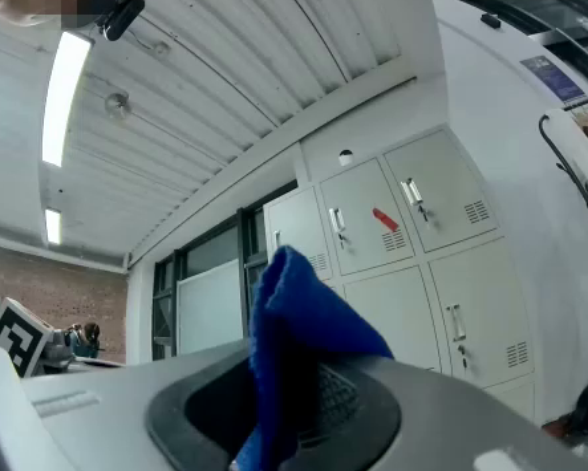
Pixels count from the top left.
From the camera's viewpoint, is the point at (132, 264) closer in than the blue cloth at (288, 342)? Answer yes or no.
no
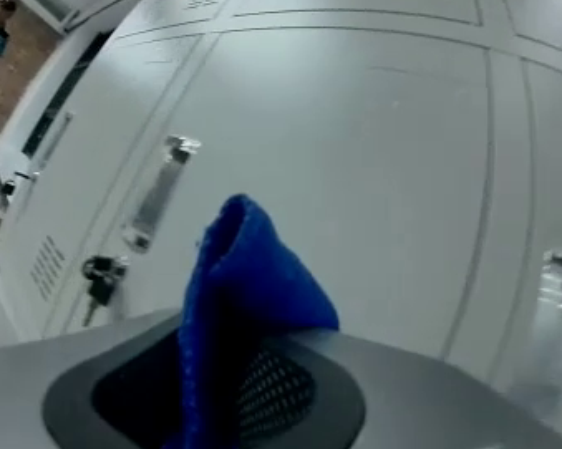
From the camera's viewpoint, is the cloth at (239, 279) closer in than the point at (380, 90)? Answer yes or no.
yes
